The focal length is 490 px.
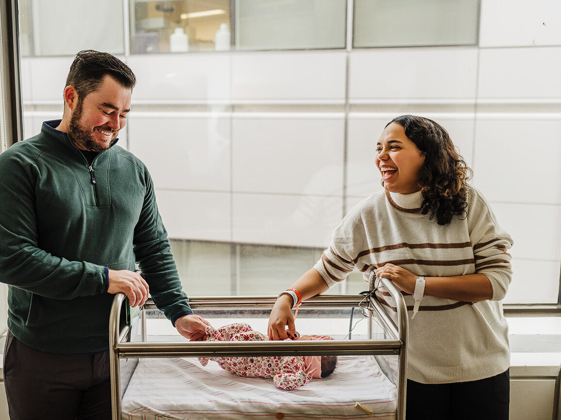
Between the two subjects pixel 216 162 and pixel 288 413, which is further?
pixel 216 162

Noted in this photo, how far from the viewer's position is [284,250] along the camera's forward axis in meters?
2.51

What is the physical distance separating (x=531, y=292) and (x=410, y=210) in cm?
138

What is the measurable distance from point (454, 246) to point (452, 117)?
1.10 metres

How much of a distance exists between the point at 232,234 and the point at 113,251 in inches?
43.9

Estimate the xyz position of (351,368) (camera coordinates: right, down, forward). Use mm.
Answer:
(200, 451, 1384)

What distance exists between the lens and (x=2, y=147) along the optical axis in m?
2.15

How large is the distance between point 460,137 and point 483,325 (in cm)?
117

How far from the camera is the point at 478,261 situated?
4.84 ft

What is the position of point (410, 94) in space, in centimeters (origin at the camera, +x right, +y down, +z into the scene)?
(62, -56, 234)

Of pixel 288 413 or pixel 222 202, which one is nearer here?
pixel 288 413

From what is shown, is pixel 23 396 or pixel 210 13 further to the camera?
pixel 210 13

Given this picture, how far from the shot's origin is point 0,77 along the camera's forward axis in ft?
7.05

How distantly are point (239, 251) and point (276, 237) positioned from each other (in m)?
0.21

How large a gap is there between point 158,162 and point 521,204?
1.82 m

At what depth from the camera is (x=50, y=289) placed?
1257mm

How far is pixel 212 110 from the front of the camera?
7.81 feet

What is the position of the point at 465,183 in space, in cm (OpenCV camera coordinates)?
(57, -8, 152)

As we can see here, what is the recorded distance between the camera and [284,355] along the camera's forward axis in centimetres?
122

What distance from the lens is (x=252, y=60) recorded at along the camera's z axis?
2361 millimetres

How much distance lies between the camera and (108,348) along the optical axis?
1.44 m
